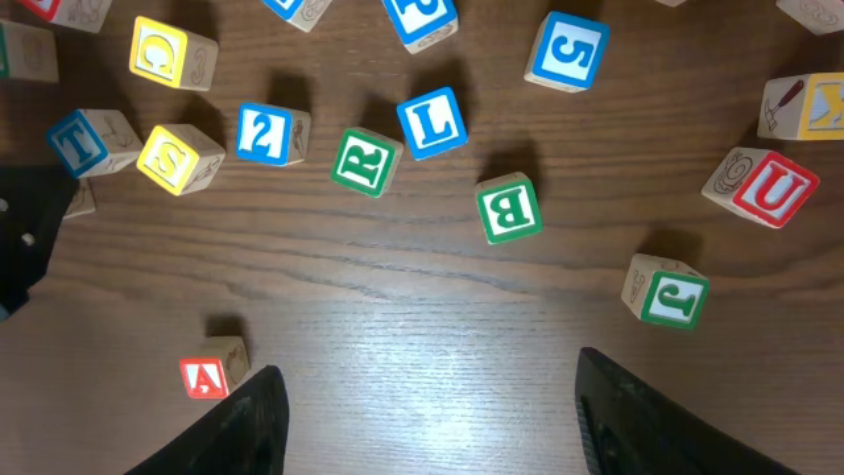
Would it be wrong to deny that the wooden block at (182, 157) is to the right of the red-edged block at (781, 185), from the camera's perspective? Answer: no
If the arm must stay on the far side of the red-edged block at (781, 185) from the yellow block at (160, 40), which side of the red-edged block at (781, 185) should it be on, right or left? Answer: right
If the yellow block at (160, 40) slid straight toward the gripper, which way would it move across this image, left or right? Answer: right
